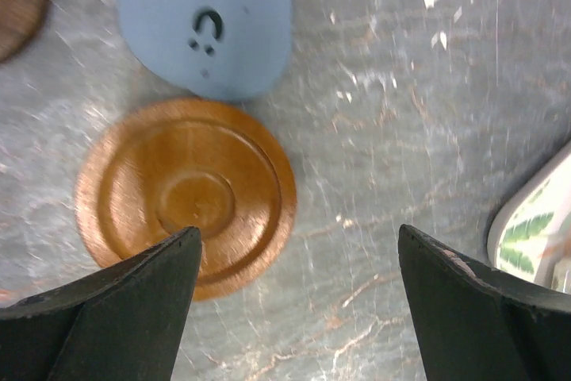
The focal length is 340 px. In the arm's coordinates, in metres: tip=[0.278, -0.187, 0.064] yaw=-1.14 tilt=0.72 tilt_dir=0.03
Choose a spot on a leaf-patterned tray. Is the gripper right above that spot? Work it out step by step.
Leaf-patterned tray: pixel (557, 221)
Spot straight below the gripper: (271, 207)
Gap right in the image ≈ 0.243 m
Gap up in the image ≈ -0.038 m
Image right, in the arm's axes = (cos(yaw), sin(yaw)) = (cos(-1.14), sin(-1.14)) = (0.418, -0.909)
Image up, in the arm's axes = (-sin(yaw), cos(yaw)) = (0.909, 0.418)
Move = gap right · image right + gap up · image up = 0.243 · (0.418, -0.909) + (-0.038) · (0.909, 0.418) = (0.067, -0.237) m
Goal = tip + move = (0.278, -0.187) + (0.067, -0.237) = (0.345, -0.424) m
Distance to move = √(0.067² + (-0.237)²) = 0.246 m
Lined up (within 0.02 m)? 0.246 ≥ 0.02, so no
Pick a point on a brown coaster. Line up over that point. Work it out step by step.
Brown coaster: pixel (185, 167)
Spot straight below the gripper: (271, 207)
Gap right in the image ≈ -0.044 m
Gap up in the image ≈ 0.025 m
Image right, in the arm's axes = (cos(yaw), sin(yaw)) = (cos(-1.14), sin(-1.14)) = (0.418, -0.909)
Image up, in the arm's axes = (-sin(yaw), cos(yaw)) = (0.909, 0.418)
Move = gap right · image right + gap up · image up = -0.044 · (0.418, -0.909) + 0.025 · (0.909, 0.418) = (0.004, 0.050) m
Goal = tip + move = (0.278, -0.187) + (0.004, 0.050) = (0.282, -0.137) m
Distance to move = √(0.004² + 0.050²) = 0.050 m
Lined up to begin with (within 0.02 m)? 0.050 ≥ 0.02, so no
